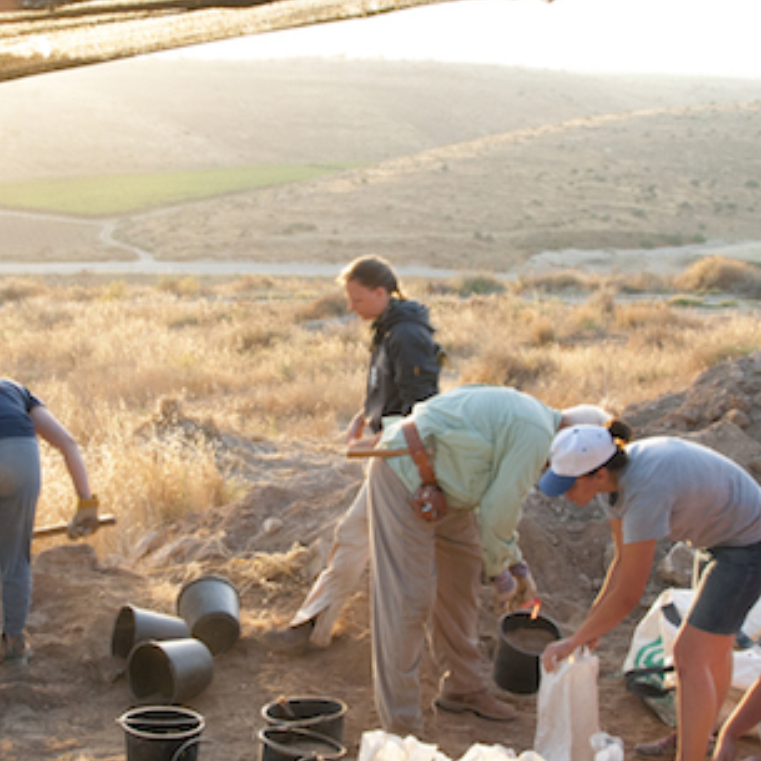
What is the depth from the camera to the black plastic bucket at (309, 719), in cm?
526.2
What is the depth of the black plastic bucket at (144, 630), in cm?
620.7
